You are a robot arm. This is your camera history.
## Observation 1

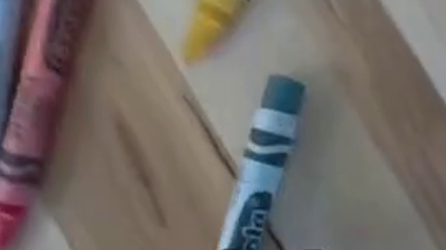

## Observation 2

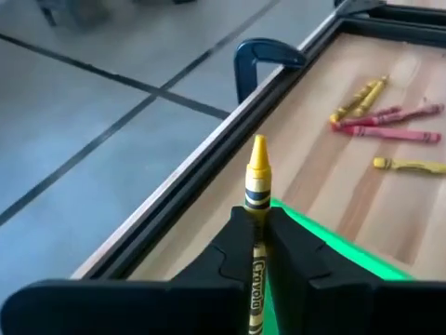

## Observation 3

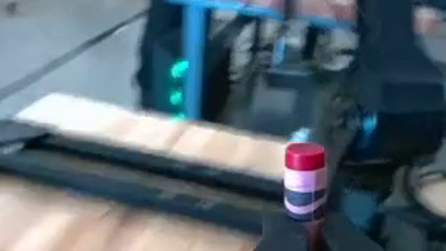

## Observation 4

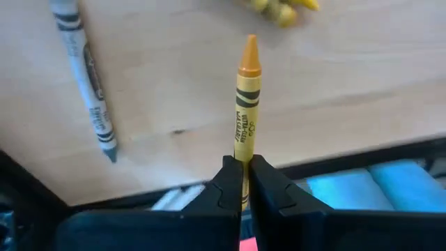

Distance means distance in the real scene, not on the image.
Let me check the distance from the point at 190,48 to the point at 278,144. Just about 8.4 cm.
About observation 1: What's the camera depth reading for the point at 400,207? Its depth is about 10.8 cm.
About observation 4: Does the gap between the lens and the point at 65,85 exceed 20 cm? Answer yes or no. no
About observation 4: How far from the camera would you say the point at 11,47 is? 10.0 cm, roughly.
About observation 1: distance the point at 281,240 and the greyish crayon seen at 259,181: Around 1.4 cm.
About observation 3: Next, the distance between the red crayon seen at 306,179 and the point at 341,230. Around 1.3 cm, point to point.
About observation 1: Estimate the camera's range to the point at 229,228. 11.0 cm from the camera.
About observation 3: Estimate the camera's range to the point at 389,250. Its depth is about 40.2 cm.
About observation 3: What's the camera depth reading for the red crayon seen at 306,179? About 9.8 cm.
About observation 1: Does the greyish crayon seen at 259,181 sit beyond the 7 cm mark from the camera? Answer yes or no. yes
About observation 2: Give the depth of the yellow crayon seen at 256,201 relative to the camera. About 9.8 cm.
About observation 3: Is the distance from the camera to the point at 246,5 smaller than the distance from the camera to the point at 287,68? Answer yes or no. yes
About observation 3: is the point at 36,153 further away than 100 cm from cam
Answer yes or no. no
